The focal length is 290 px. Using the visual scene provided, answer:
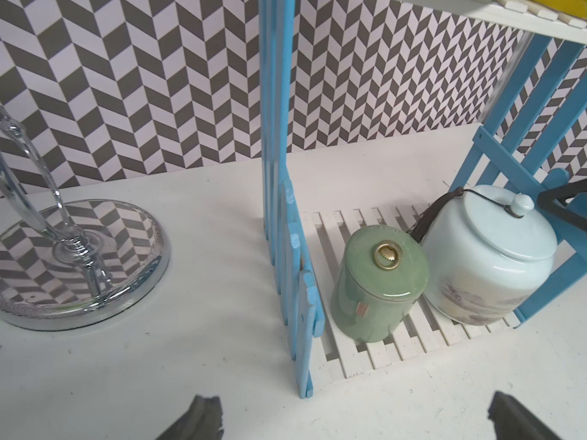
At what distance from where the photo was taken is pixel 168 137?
0.429 m

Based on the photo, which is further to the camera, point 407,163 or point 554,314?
point 407,163

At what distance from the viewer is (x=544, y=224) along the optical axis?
0.270 metres

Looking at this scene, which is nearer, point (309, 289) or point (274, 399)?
point (309, 289)

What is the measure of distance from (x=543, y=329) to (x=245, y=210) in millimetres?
429

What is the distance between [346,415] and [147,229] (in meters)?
0.277

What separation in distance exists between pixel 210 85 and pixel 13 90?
0.182m

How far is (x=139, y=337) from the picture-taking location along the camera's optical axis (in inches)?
11.66

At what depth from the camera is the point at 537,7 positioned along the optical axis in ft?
0.603

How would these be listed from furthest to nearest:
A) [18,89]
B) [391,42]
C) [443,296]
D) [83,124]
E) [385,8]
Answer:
[391,42]
[385,8]
[83,124]
[18,89]
[443,296]

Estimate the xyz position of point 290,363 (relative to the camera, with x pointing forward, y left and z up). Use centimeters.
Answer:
(28.6, 0.1, -13.5)

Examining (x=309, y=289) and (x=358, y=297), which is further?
(x=358, y=297)

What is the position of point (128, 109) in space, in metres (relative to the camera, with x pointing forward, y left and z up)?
(0.389, 0.189, 0.119)

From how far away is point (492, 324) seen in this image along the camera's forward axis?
12.84 inches

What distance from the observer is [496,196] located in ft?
0.956

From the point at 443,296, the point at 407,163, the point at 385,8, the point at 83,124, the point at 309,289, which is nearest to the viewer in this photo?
the point at 309,289

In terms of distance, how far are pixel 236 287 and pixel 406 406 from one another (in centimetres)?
21.3

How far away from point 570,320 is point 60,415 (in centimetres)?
57.7

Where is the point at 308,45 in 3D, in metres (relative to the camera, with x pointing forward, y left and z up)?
(0.431, -0.027, 0.232)

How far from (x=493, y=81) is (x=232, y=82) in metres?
0.628

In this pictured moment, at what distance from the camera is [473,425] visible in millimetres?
254

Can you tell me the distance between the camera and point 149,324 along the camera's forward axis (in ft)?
1.000

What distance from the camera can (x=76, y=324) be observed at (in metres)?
0.293
